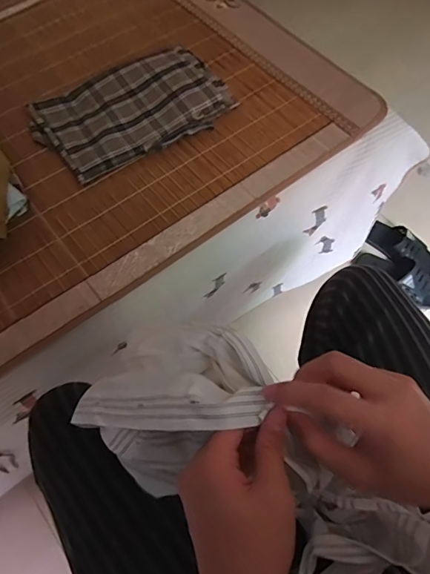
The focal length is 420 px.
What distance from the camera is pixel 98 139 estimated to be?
29.58 inches

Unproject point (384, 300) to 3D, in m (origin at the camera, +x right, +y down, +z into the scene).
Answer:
(0.236, 0.019, 0.588)

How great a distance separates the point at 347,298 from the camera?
609 mm

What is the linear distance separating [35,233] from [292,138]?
48.3 centimetres

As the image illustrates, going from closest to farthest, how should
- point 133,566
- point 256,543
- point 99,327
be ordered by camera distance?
point 256,543 < point 133,566 < point 99,327

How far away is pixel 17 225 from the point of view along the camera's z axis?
69.0 cm

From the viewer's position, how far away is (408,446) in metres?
0.28

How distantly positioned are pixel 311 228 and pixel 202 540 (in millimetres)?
676

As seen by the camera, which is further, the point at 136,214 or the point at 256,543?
the point at 136,214

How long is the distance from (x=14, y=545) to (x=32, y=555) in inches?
1.77

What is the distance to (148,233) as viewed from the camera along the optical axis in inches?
26.95

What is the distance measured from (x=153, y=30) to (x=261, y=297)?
0.64 m

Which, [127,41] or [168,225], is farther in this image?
[127,41]

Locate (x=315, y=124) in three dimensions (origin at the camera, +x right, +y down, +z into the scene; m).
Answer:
(0.190, -0.309, 0.801)

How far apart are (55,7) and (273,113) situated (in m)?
0.55

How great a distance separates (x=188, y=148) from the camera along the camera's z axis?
77.2cm

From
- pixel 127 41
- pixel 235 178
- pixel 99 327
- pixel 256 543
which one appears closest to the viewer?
pixel 256 543

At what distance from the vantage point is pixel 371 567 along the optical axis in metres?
0.37

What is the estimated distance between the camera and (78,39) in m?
0.89

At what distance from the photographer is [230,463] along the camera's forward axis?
293 millimetres

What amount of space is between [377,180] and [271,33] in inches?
15.19

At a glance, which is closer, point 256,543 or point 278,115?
point 256,543

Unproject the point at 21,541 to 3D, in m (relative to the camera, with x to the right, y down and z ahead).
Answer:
(-0.425, 0.560, 0.929)
